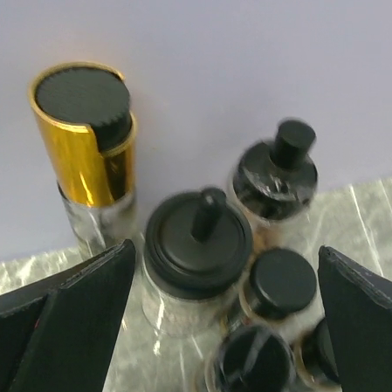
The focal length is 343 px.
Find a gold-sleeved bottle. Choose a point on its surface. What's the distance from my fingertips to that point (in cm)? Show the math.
Where the fingertips would meet: pixel (224, 252), depth ≈ 14.9 cm
Gold-sleeved bottle: pixel (84, 131), depth ≈ 13.6 cm
Forward = object depth - fingertip depth = 13.6 - 14.9 = -1.3 cm
Right of the fingertips ≈ -5.6 cm
Down from the fingertips ≈ -5.0 cm
Straight-line distance = √(forward² + right² + down²) = √((-1.3)² + (-5.6)² + (-5.0)²) = 7.6 cm
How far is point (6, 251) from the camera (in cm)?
25.5
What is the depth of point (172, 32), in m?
0.17
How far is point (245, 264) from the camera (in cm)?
19.4
